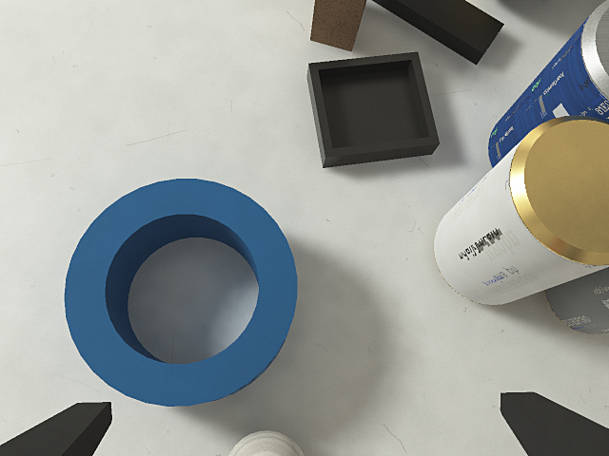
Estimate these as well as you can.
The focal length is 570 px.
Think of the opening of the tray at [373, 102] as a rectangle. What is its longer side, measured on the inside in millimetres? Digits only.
61

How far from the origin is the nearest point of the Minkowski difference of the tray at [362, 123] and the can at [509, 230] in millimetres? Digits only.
37

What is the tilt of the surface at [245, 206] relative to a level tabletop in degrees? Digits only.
0

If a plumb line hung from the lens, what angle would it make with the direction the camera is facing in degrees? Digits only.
16

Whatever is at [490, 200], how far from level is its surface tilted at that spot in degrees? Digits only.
90

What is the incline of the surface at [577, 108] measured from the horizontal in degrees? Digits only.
90

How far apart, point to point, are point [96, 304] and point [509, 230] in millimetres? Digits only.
197

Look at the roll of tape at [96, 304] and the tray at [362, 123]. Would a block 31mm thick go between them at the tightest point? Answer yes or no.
yes

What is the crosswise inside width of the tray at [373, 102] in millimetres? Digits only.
54

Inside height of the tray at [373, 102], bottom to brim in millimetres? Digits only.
12

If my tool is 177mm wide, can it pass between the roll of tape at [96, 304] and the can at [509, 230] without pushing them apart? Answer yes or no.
no

